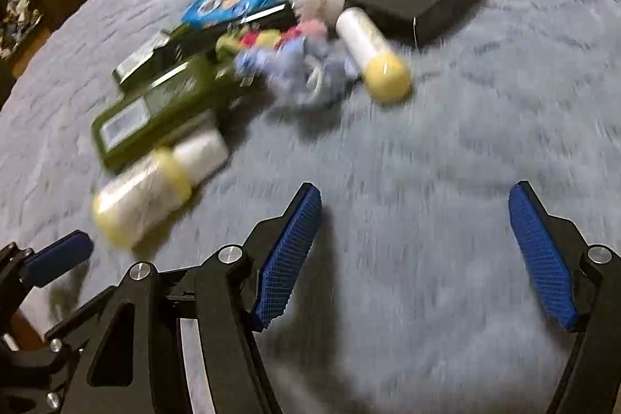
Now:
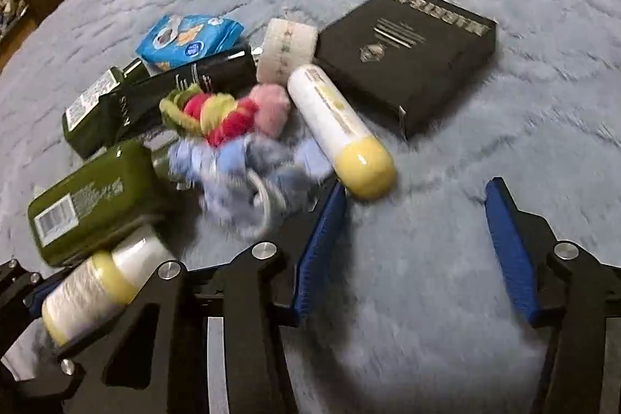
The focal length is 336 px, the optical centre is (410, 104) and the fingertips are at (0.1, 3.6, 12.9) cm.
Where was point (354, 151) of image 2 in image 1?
[378, 62]
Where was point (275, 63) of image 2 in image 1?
[317, 3]
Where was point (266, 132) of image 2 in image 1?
[316, 36]
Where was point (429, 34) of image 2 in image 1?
out of view
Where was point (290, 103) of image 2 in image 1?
[328, 30]
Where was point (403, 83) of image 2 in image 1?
[414, 7]
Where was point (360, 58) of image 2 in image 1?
out of view
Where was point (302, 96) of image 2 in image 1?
[339, 21]
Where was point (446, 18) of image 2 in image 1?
out of view
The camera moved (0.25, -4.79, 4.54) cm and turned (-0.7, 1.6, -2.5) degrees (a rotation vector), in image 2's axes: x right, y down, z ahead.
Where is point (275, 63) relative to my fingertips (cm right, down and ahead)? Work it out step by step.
Match in image 1: (317, 3)
Lens distortion: too large to triangulate
Depth ≈ 14.6 cm
Right of the camera ≈ -6.2 cm
Down from the camera ≈ -1.9 cm
Offset = (right, down, depth) - fingertips = (-6.2, -1.9, 14.6) - (0.1, 3.6, 12.9) = (-6.3, -5.5, 1.7) cm
Would closing now pinch that exact spot? no
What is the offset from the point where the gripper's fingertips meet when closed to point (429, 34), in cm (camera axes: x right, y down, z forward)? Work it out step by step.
Match in image 1: out of view, so can't triangulate
Depth ≈ 15.5 cm
Right of the camera = (x - centre x) * depth / focal length = (429 - 410) * 15.5 / 336 = 0.9 cm
Down from the camera = (y - centre y) * depth / focal length = (34 - 104) * 15.5 / 336 = -3.2 cm
Offset = (right, down, depth) - fingertips = (0.9, -3.2, 15.5) - (0.1, 3.6, 12.9) = (0.8, -6.8, 2.6) cm
Would closing now pinch that exact spot? no
